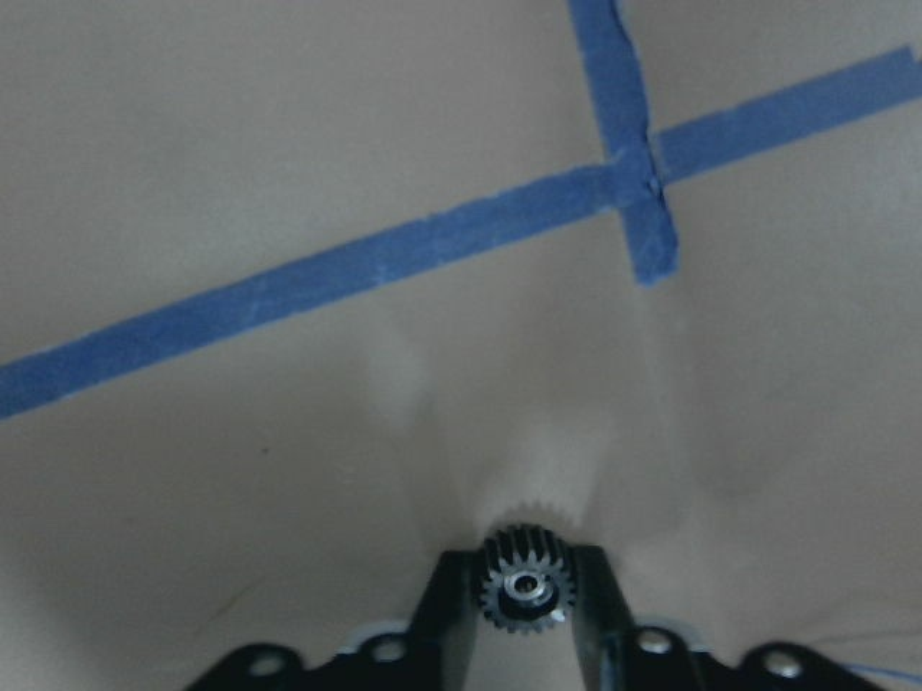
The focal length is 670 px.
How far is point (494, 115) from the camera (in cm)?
12.3
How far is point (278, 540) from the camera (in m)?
0.15
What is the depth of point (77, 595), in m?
0.15
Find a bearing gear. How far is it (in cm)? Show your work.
Pixel: (523, 567)
Opposite edges: (476, 583), (573, 574)
Apparent size = √((573 − 476)² + (583 − 574)²) = 97 px
Physical size ≈ 2.1 cm
Distance from the camera = focal length × physical size / apparent size = 670 × 2.1 / 97 = 14.5 cm
